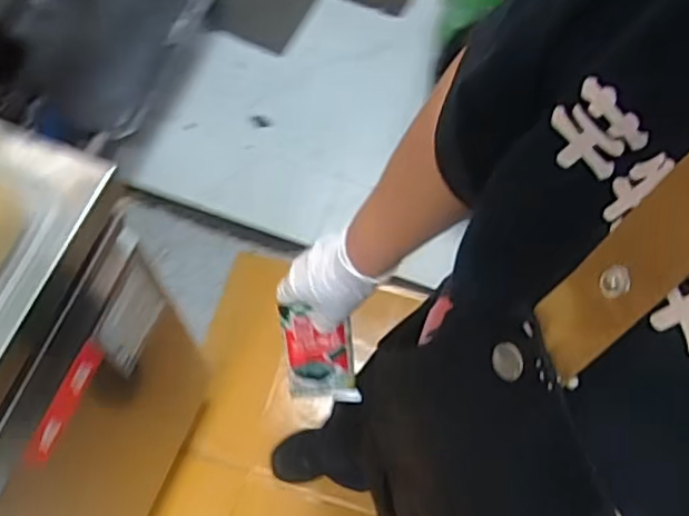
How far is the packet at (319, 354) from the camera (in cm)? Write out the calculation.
Edges: (279, 307), (358, 401)
Physical size ≈ 13.2 cm
Apparent size = √((358 − 279)² + (401 − 307)²) = 123 px
Focal length ≈ 680 px
Depth = focal length × physical size ÷ apparent size = 680 × 13.2 ÷ 123 = 73.0 cm
